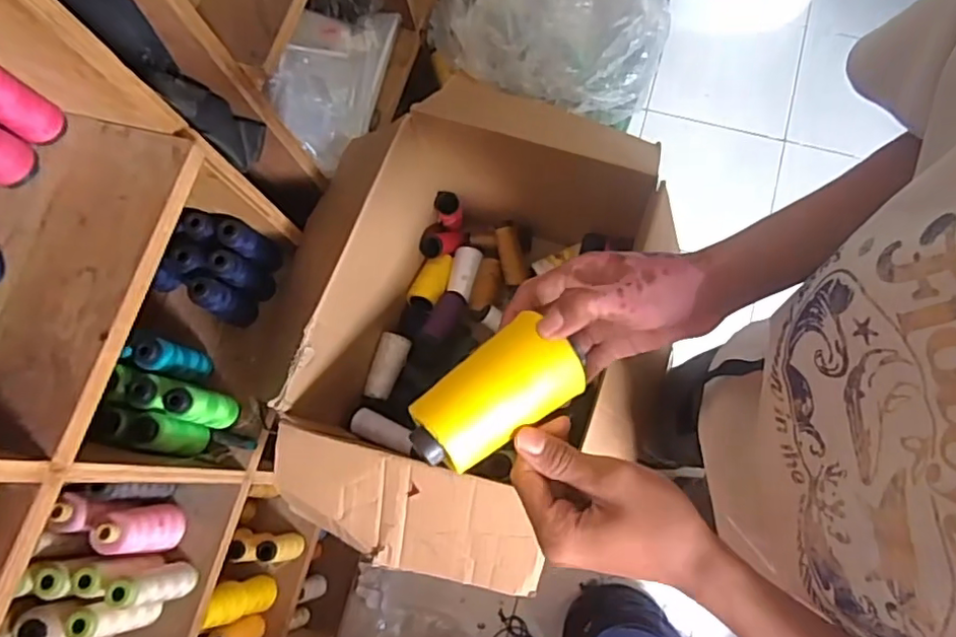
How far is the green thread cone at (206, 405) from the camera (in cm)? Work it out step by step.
Edge pixels: (163, 395), (239, 418)
True size ≈ 10.3 cm
Apparent size = √((239 - 163)² + (418 - 395)²) = 79 px
Focal length ≈ 610 px
Distance from the camera = focal length × true size / apparent size = 610 × 10.3 / 79 = 79.5 cm
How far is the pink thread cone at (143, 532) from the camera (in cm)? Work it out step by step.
Edge pixels: (88, 537), (187, 524)
True size ≈ 12.3 cm
Apparent size = √((187 - 88)² + (537 - 524)²) = 100 px
Distance from the camera = focal length × true size / apparent size = 610 × 12.3 / 100 = 75.0 cm
